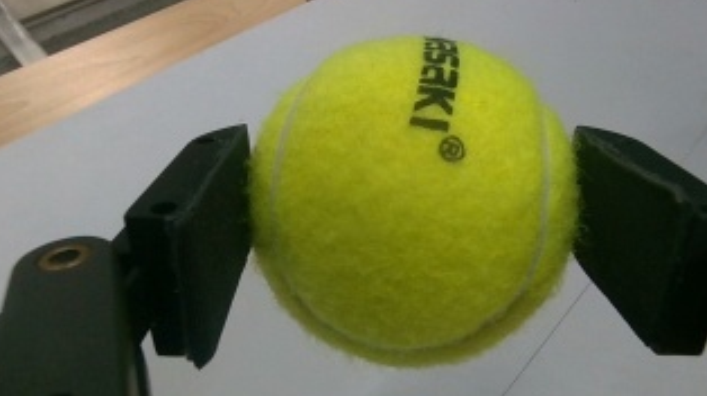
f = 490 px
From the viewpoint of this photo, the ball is 0.09 metres away.
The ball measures 0.07 metres across.
